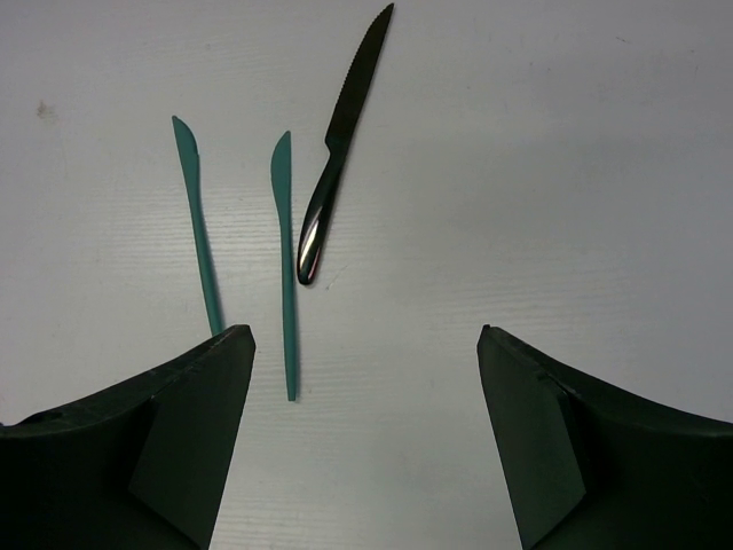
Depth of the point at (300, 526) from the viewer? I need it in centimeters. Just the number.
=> 28.3
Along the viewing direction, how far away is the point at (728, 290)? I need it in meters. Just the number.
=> 0.273
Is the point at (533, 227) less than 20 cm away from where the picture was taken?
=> no
